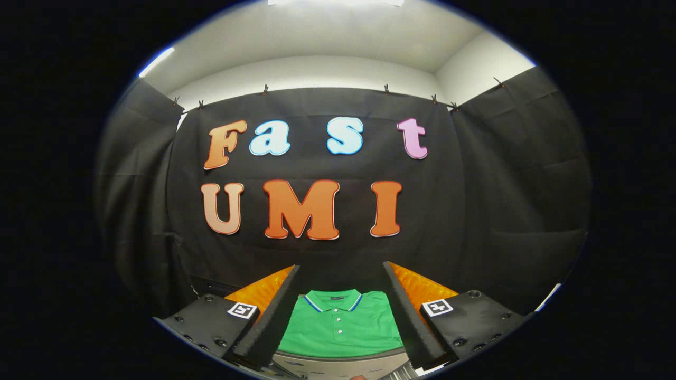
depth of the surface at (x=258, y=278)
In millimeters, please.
755 millimeters.
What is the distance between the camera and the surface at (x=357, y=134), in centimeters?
91 centimeters.
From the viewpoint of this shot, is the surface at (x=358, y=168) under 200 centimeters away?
Yes.
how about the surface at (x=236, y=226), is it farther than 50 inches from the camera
No.
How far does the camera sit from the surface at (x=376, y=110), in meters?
0.95 meters.
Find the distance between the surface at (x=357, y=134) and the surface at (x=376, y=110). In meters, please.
0.27 meters.
